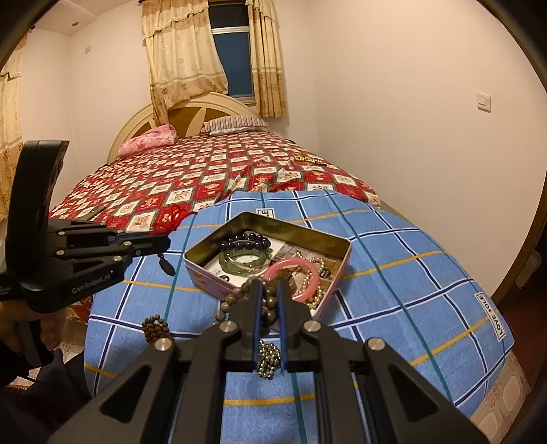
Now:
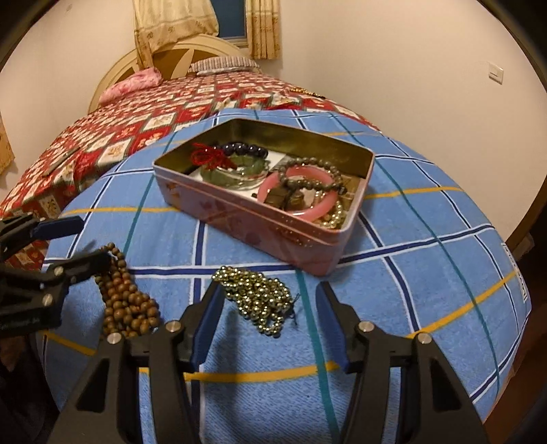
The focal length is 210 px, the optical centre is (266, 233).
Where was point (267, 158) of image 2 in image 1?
[270, 247]
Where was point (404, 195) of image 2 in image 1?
[379, 270]
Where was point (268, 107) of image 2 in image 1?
[274, 186]
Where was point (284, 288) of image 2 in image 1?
[276, 349]
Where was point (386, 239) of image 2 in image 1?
[356, 312]
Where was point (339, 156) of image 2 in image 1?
[327, 242]
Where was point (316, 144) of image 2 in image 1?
[309, 232]
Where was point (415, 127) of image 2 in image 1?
[415, 175]
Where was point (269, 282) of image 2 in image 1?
[266, 346]
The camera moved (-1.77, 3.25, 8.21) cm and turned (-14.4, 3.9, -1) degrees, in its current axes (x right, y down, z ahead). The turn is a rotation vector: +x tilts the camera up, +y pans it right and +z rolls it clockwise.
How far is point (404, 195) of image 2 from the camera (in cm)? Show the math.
In image 1: (379, 270)
Lens distortion: too large to triangulate
Depth ≈ 21.2 cm
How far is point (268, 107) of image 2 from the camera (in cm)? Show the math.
In image 1: (274, 186)
Lens distortion: too large to triangulate
Depth ≈ 44.1 cm
